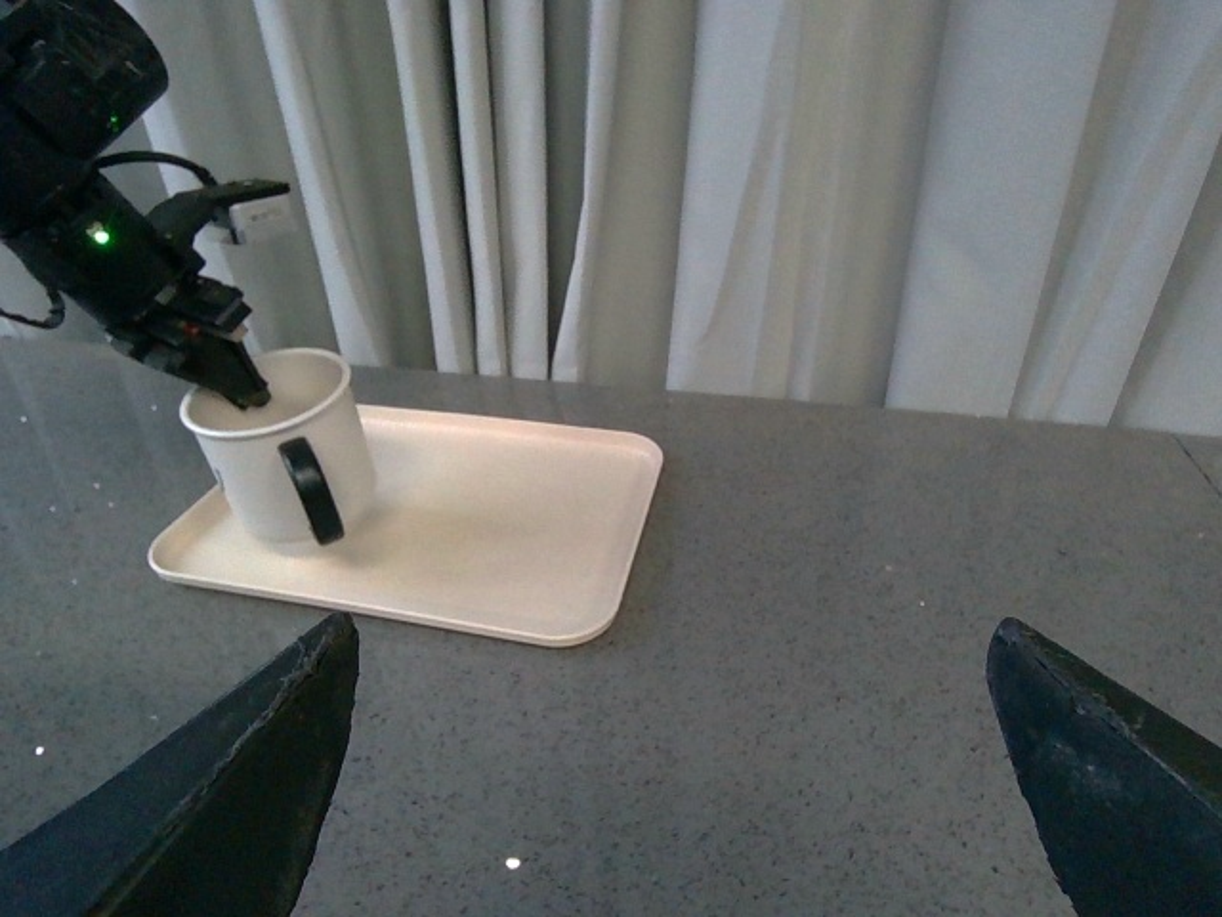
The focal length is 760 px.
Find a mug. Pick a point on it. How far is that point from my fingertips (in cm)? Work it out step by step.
Where the fingertips would meet: pixel (671, 638), depth ≈ 10.0 cm
Mug: pixel (291, 463), depth ≈ 41.6 cm
Ahead = object depth − fingertip depth = 41.6 − 10.0 = 31.6 cm
Right of the fingertips ≈ -18.4 cm
Down from the fingertips ≈ -2.5 cm
Distance = √(ahead² + right² + down²) = √(31.6² + (-18.4)² + (-2.5)²) = 36.7 cm
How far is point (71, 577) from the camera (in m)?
0.478
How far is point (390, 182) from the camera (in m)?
0.664
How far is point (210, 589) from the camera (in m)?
0.469
